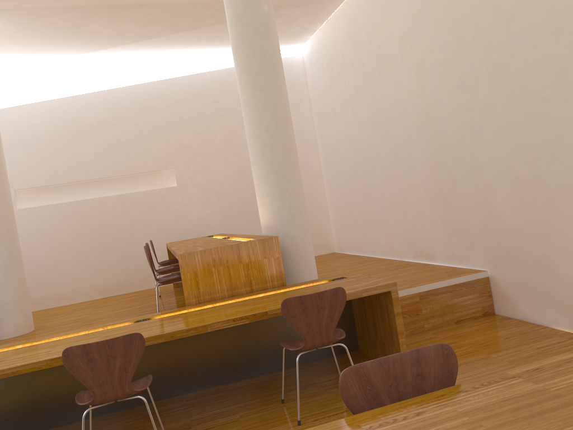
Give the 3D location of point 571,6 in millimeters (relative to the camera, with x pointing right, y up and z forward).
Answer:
(1753, 1281, 3057)

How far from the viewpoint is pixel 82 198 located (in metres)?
7.04

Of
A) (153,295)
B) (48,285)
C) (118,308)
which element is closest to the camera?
(118,308)

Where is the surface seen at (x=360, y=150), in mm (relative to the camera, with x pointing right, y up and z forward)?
(940, 819, 6292)

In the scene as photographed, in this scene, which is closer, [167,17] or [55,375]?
[55,375]

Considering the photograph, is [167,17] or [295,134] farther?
[295,134]

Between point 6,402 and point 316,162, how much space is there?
17.9 ft

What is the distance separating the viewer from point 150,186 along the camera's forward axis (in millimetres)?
7285

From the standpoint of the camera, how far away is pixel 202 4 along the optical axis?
18.2 feet

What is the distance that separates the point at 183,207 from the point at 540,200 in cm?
491

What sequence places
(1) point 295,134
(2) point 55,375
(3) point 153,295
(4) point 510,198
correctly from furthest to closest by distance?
(1) point 295,134, (3) point 153,295, (4) point 510,198, (2) point 55,375

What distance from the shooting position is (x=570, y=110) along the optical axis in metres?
3.18

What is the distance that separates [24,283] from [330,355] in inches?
129

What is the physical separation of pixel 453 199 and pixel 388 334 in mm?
1787

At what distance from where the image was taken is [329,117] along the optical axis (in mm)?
7115

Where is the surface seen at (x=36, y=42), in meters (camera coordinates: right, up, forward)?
(-2.97, 2.05, 5.91)

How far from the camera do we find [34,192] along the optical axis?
6.88m

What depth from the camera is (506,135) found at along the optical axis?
12.4 feet

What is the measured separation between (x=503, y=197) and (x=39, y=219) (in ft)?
18.9

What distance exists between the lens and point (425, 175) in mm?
4943

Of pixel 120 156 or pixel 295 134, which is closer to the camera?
pixel 120 156

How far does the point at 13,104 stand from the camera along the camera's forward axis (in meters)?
6.75

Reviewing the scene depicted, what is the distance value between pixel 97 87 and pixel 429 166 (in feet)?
15.8
